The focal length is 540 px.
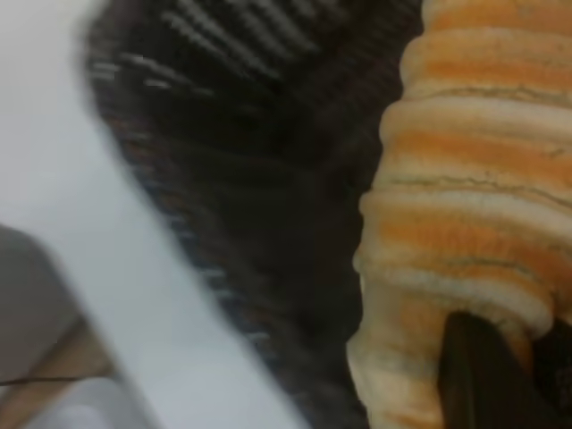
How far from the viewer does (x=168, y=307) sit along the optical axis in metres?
0.28

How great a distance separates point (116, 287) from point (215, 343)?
0.06 m

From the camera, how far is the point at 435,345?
0.379ft

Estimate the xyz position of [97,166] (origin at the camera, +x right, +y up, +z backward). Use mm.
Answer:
(-103, 30, -307)

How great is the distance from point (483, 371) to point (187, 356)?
0.634 ft

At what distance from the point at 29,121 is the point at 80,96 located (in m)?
0.04

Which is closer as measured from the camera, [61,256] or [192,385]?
[192,385]

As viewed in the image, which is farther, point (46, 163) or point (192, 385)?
point (46, 163)

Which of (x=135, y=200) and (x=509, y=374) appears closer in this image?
(x=509, y=374)

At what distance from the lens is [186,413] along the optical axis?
10.31 inches

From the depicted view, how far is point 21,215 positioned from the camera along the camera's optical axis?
314 mm

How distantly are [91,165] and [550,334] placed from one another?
10.25 inches

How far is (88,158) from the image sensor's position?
0.31m

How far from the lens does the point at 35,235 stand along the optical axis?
0.31 m

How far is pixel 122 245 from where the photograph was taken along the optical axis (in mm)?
292

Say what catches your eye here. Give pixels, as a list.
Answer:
- bread (465, 223)

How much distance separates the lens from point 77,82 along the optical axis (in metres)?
0.33

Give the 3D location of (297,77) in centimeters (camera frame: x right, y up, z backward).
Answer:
(0.8, 7.2, -27.8)
